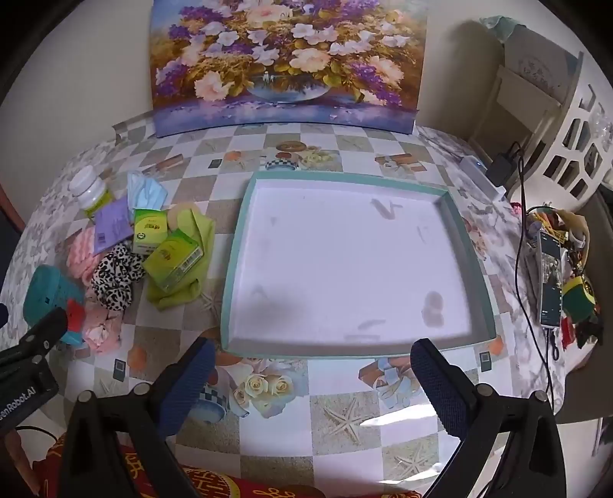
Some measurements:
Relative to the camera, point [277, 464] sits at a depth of six inches.
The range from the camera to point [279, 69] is thirteen inches.
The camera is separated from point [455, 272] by eleven inches.
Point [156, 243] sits nine inches from the camera.
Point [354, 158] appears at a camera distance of fifteen inches.
